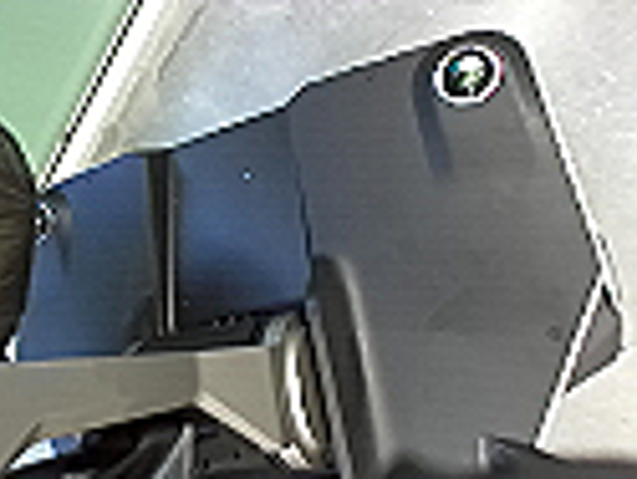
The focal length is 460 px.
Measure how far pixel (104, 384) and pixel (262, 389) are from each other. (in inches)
5.9

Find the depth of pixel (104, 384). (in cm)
21.3

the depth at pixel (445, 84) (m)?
0.439

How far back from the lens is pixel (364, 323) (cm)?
42.1

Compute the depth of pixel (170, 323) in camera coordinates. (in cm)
53.7

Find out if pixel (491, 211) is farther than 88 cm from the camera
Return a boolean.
False

